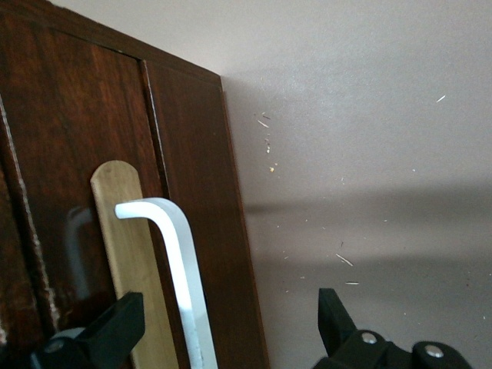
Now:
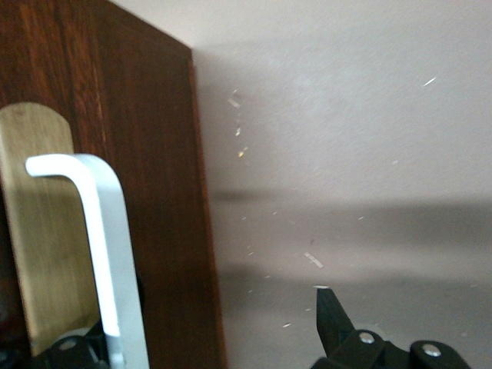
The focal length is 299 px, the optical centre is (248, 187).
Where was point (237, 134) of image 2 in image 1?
[268, 151]
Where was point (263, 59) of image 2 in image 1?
[288, 84]
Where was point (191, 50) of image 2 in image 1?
[220, 78]
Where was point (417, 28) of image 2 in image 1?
[427, 52]
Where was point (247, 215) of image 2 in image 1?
[281, 223]
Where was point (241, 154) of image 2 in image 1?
[272, 169]
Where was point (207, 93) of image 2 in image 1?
[238, 116]
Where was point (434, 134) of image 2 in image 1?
[448, 143]
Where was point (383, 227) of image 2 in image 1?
[406, 227]
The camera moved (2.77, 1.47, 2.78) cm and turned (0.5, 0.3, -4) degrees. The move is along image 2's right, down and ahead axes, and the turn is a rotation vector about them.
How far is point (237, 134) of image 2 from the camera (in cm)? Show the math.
Same point in image 1: (268, 151)
Lens distortion: small
With the camera's turn undone = (268, 151) rotated by (-0.5, -0.3, 4) degrees = (269, 155)
Parallax in x = 269 - 237 = 32 px
Pixels from centre = 269 - 248 = 21 px
Depth = (focal length * move right - pixels from centre * move ahead) / parallax = (299 * 2.77 - 21 * 2.78) / 32 = (828.23 - 58.38) / 32 = 769.85 / 32 = 24.1 cm
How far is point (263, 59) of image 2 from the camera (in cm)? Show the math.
Same point in image 1: (288, 84)
Lens distortion: small
With the camera's turn undone = (288, 84) rotated by (-0.5, -0.3, 4) degrees = (293, 90)
Parallax in y = 90 - 59 = 31 px
Pixels from centre = 90 - 187 = -97 px
Depth = (focal length * move down - pixels from centre * move ahead) / parallax = (299 * 1.47 - (-97) * 2.78) / 31 = (439.53 - (-269.66)) / 31 = 709.19 / 31 = 22.9 cm
